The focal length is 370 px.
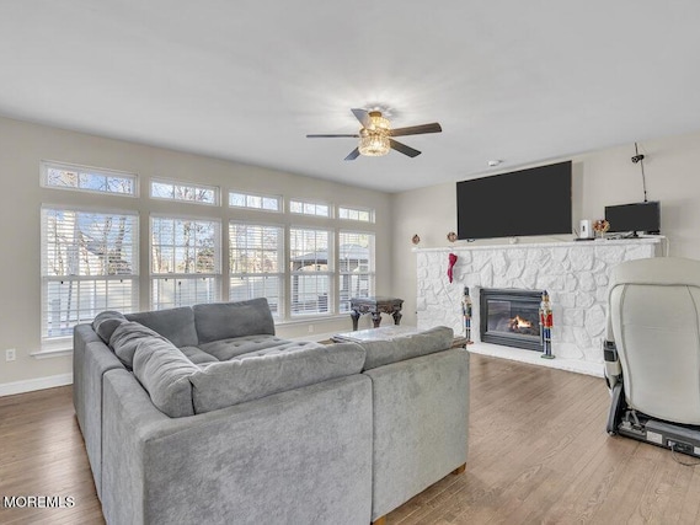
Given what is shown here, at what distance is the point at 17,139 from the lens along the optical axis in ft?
12.1

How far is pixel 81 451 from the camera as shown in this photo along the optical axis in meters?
2.58

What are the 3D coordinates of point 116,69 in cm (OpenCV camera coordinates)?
(-170, -141, 271)

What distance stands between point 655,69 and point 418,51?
178 centimetres

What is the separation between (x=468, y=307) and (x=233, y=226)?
366 centimetres

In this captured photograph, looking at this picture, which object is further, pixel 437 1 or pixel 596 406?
pixel 596 406

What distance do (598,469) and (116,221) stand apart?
196 inches

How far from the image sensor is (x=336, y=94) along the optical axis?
122 inches

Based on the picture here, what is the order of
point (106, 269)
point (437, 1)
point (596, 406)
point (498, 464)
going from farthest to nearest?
point (106, 269) → point (596, 406) → point (498, 464) → point (437, 1)

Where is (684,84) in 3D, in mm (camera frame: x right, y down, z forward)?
(2646, -1411, 2978)

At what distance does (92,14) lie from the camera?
2.13 metres

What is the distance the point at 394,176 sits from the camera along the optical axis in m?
5.94

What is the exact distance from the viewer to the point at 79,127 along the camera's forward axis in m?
3.85

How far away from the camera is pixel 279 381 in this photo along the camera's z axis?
1560 mm

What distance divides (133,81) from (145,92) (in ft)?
0.62

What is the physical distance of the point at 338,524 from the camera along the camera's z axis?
1641 millimetres

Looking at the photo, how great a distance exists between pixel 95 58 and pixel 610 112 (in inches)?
169

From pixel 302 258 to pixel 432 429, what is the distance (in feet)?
13.9

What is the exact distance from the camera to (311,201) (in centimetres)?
609

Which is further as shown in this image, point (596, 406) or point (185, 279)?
point (185, 279)

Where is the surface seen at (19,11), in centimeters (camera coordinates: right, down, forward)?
(-188, -142, 210)

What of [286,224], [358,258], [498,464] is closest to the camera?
[498,464]

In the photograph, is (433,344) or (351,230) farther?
(351,230)
